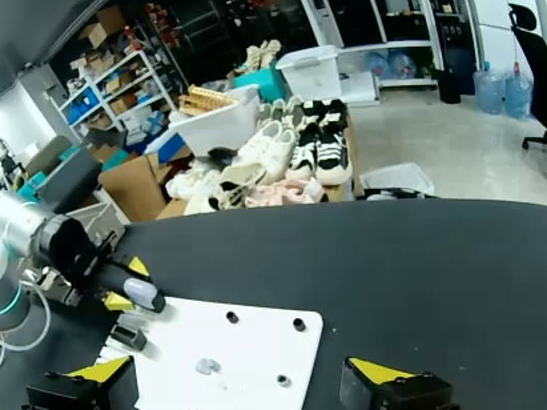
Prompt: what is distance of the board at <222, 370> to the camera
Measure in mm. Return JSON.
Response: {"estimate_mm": 250}

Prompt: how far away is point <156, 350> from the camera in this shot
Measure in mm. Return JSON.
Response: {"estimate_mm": 291}

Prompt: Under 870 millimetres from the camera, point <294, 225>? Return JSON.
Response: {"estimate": true}

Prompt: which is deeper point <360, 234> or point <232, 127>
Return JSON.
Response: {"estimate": "point <232, 127>"}

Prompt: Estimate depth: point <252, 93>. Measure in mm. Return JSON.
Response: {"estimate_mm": 1241}

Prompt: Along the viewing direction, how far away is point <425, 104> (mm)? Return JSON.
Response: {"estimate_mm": 2321}

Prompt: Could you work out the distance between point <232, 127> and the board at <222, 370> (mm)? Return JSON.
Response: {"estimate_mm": 1116}

